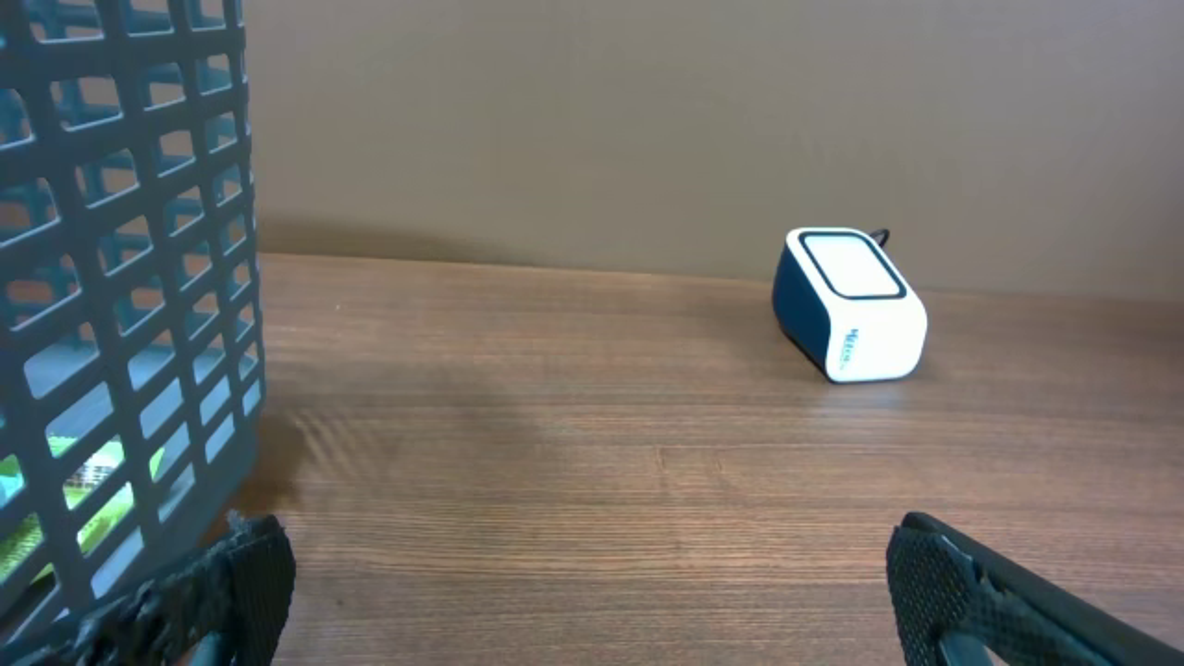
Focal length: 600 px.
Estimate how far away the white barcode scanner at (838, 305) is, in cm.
47.8
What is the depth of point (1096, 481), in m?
0.40
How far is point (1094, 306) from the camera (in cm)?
66.5
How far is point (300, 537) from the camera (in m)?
0.30
